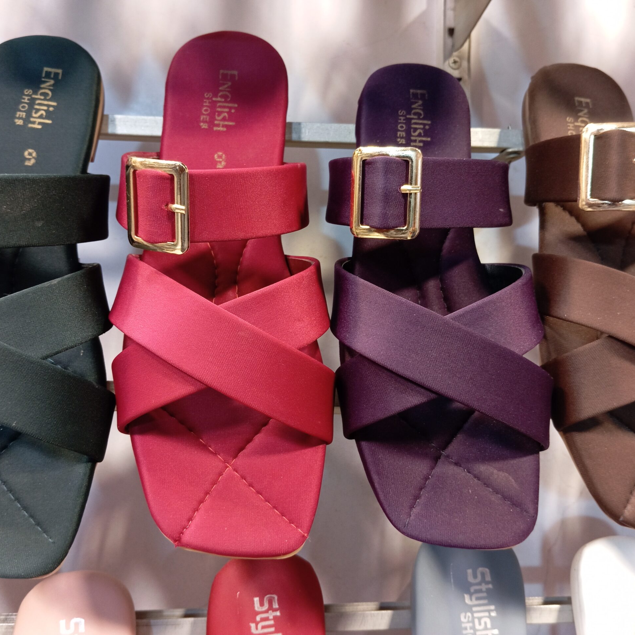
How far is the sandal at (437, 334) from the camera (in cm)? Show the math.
Endpoints: (394, 65), (468, 547)
Actual size ≈ 24.8 cm
Apparent size = sqrt((468 - 394)^2 + (547 - 65)^2) = 488 px
Focal length ≈ 680 px
Depth = focal length * actual size / apparent size = 680 * 24.8 / 488 = 34.6 cm
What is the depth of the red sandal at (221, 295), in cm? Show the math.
Endpoints: (221, 32), (221, 554)
Actual size ≈ 24.7 cm
Apparent size = 554 - 32 = 522 px
Depth = focal length * actual size / apparent size = 680 * 24.7 / 522 = 32.2 cm
